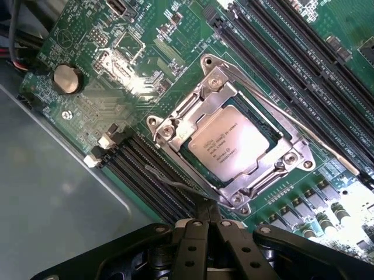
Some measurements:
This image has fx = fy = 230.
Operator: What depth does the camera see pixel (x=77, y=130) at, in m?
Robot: I'd estimate 0.180 metres.
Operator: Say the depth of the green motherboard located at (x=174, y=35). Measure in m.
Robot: Around 0.145 metres.
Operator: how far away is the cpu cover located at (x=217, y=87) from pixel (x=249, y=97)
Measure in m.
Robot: Close to 0.021 metres.
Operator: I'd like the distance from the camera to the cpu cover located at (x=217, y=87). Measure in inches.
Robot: Approximately 5.6 inches.
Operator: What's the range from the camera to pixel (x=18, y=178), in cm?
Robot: Approximately 19.5 centimetres.
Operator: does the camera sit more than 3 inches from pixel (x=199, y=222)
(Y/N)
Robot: Y
